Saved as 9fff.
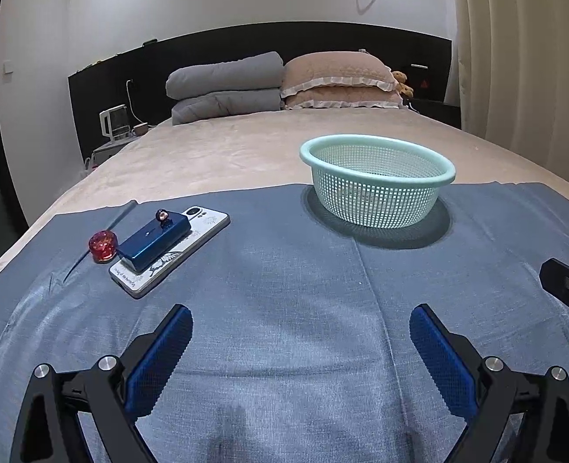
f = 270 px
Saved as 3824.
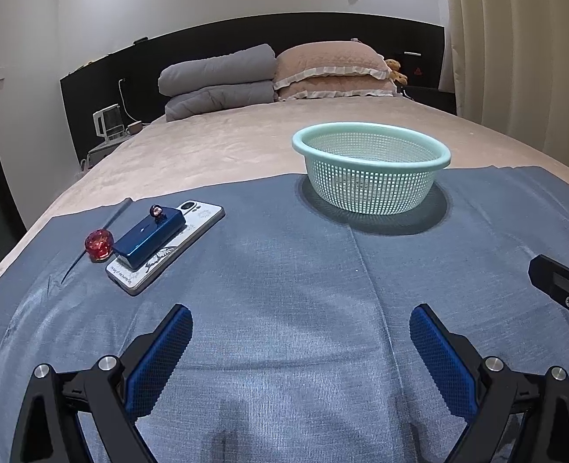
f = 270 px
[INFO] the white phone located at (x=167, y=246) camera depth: 30 cm
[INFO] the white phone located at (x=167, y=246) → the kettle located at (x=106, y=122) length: 162 cm
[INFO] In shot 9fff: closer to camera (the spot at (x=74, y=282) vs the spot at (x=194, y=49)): the spot at (x=74, y=282)
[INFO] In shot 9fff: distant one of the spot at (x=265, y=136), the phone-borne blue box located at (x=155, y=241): the spot at (x=265, y=136)
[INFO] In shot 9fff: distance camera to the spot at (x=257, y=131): 85 cm
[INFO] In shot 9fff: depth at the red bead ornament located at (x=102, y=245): 30 cm
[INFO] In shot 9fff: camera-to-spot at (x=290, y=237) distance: 32 cm
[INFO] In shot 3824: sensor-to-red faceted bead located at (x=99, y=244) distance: 30 cm
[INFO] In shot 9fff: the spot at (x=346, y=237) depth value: 31 cm
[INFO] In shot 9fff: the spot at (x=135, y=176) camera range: 59 cm
